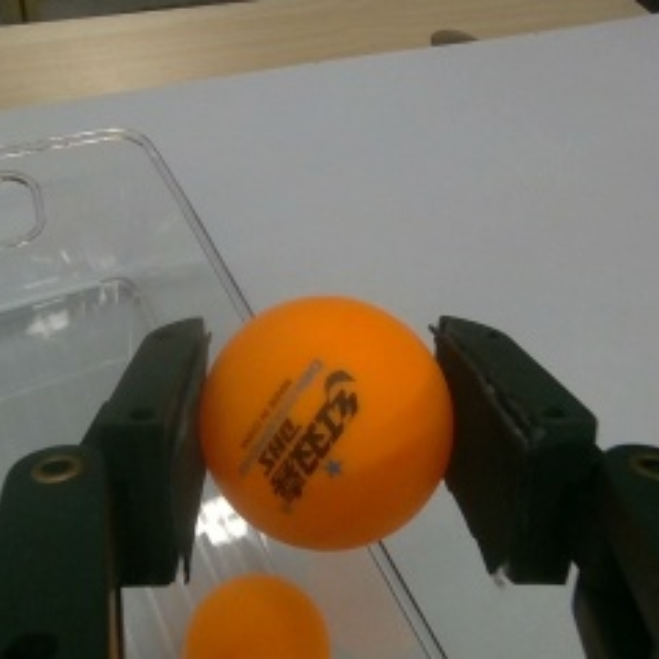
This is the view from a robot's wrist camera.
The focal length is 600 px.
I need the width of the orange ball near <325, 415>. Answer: roughly 3.6 cm
